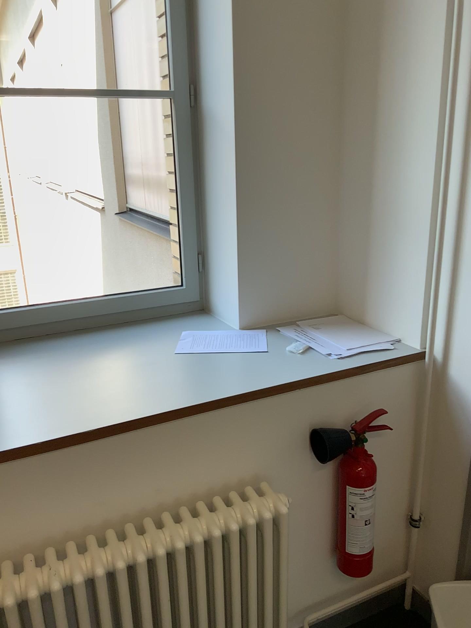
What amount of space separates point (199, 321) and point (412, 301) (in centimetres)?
78

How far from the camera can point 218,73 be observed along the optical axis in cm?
171

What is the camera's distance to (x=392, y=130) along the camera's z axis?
1.59 meters

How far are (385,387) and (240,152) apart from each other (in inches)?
34.4

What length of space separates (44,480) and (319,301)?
3.81 ft

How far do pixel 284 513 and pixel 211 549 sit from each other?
241 millimetres

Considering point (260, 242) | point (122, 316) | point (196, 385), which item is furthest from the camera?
point (122, 316)

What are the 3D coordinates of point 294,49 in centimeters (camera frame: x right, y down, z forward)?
(19, -83, 168)

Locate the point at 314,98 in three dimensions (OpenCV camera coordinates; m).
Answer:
(0.27, -0.70, 1.75)

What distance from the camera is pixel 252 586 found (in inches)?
53.1

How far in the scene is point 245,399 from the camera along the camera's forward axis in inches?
54.1

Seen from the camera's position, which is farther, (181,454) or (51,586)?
(181,454)

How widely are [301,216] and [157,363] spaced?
739mm

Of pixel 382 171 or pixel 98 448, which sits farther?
pixel 382 171

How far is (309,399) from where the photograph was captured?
149 centimetres

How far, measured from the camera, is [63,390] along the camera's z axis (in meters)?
1.41

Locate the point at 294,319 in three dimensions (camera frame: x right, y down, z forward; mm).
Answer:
(222, 44, 1931)

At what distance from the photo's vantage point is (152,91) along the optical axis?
6.05ft

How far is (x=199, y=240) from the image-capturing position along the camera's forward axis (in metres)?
2.06

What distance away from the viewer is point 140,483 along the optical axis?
4.31 feet

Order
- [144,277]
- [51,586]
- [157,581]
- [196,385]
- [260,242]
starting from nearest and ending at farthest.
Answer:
[51,586] < [157,581] < [196,385] < [260,242] < [144,277]

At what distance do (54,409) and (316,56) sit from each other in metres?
1.36

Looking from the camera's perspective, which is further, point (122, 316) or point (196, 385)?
point (122, 316)
